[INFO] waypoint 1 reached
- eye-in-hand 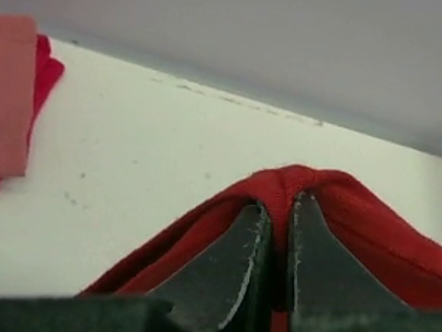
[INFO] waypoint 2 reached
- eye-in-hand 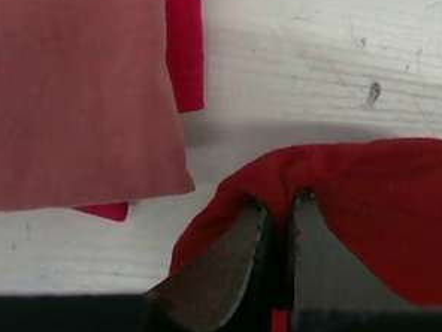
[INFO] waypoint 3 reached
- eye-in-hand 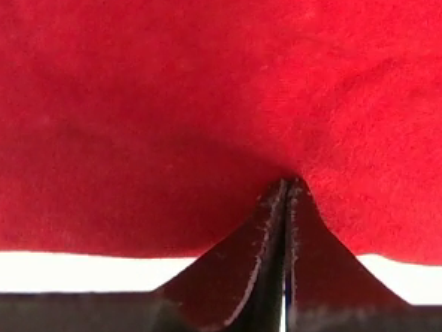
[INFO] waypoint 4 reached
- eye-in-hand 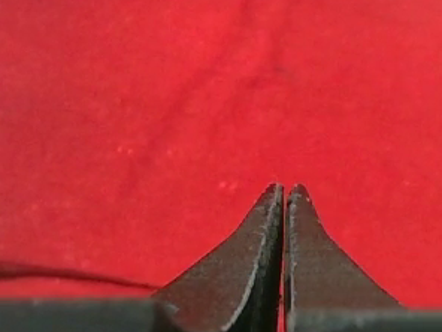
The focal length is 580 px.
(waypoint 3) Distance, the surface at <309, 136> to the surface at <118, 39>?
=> Around 2.0 in.
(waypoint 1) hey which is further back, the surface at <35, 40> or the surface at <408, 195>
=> The surface at <408, 195> is more distant.
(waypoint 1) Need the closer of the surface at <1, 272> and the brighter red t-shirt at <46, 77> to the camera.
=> I'd say the surface at <1, 272>.
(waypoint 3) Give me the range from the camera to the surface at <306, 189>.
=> Maybe 5.7 in.
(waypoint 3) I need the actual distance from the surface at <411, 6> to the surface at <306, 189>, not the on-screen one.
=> Best guess: 2.0 in.
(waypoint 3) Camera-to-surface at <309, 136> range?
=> Its depth is about 5.6 in.
